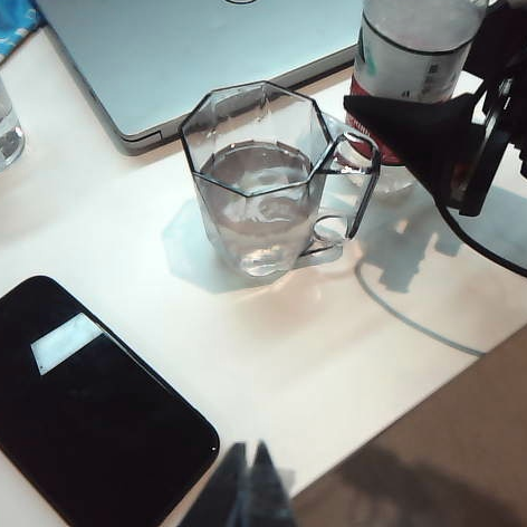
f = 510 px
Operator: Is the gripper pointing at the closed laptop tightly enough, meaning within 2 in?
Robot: no
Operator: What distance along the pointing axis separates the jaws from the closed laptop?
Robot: Still 15.2 in.
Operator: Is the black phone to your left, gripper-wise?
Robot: yes
